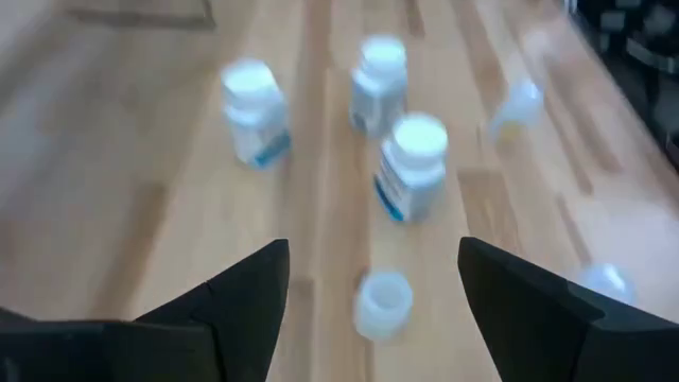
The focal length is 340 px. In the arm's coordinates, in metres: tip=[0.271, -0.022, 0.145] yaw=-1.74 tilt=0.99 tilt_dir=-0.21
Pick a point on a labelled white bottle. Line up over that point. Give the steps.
Labelled white bottle: pixel (380, 72)
Spot straight below the gripper: (342, 357)
Error right in the picture ~ 0.027 m
Error up in the picture ~ 0.212 m
Picture right, in the arm's axes = (cos(yaw), sin(yaw)) = (cos(-1.74), sin(-1.74)) = (-0.168, -0.986)
Picture up, in the arm's axes = (-sin(yaw), cos(yaw)) = (0.986, -0.168)
Move = error right * picture right + error up * picture up = 0.027 * (-0.168, -0.986) + 0.212 * (0.986, -0.168) = (0.204, -0.062) m
Goal = tip + move = (0.271, -0.022) + (0.204, -0.062) = (0.475, -0.084) m
Distance to move = sqrt(0.204**2 + (-0.062)**2) = 0.213 m
Lined up already (within 0.02 m)? 0.213 >= 0.02, so no
